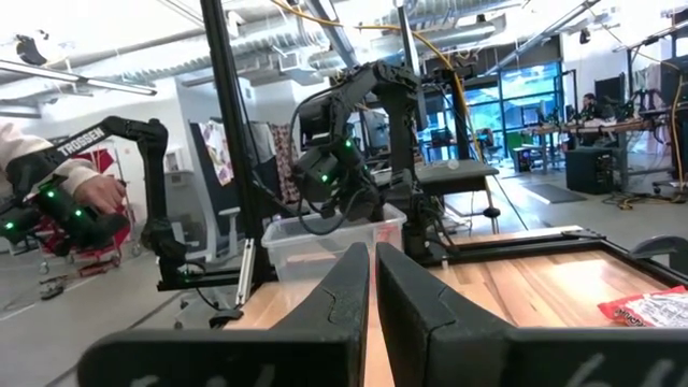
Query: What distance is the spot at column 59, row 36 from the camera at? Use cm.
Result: Close to 437.3 centimeters.
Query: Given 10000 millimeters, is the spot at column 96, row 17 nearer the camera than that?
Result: yes
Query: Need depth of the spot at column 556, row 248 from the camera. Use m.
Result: 0.711 meters.
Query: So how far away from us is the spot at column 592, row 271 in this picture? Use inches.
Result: 23.9 inches.
